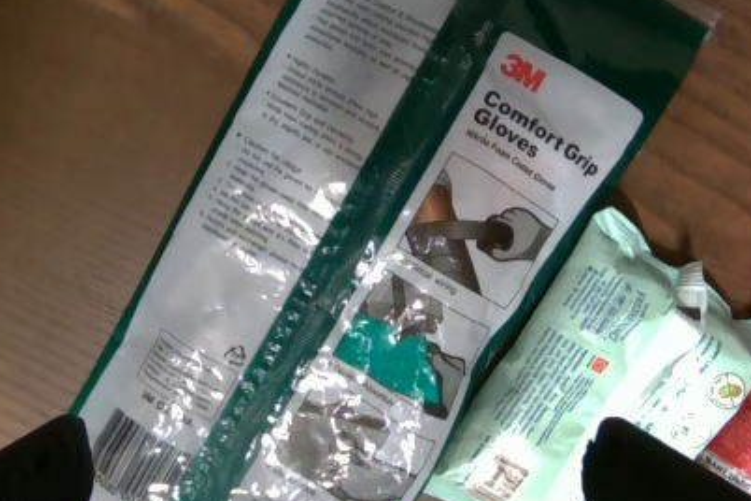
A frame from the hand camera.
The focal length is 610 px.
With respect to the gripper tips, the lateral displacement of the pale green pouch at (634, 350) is 10.7 centimeters to the right.
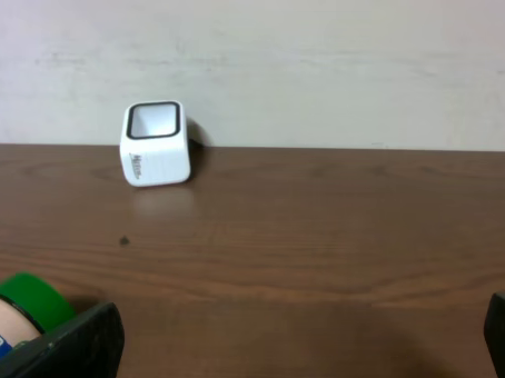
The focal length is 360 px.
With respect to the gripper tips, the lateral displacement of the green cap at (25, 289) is 18.6 centimeters to the left.
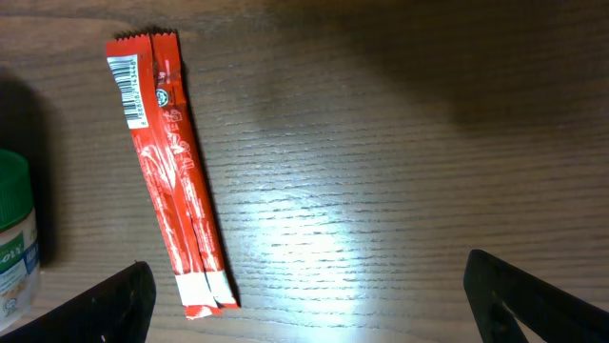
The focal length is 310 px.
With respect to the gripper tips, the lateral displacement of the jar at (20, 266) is 14.6 centimeters to the left.
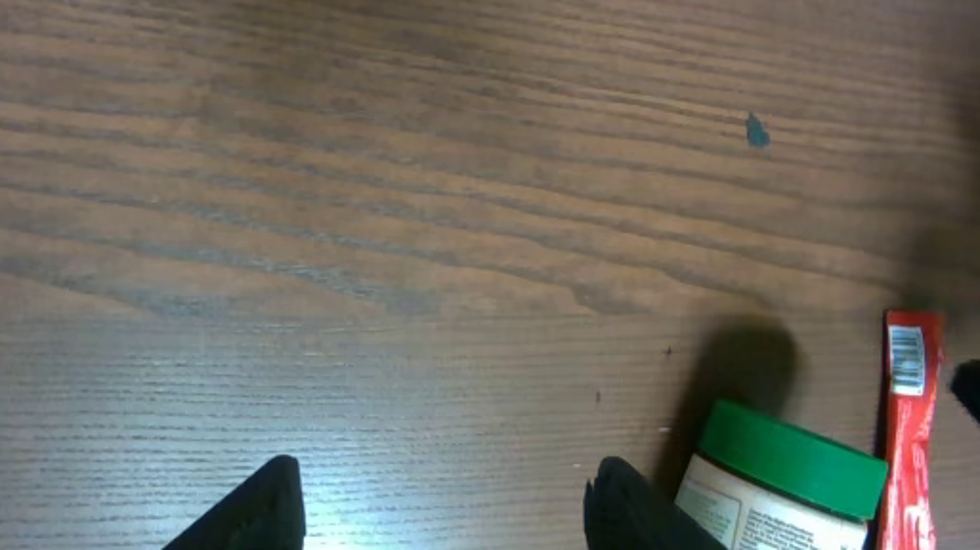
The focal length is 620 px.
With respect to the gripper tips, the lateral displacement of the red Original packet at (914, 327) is 23.7 centimeters to the right.
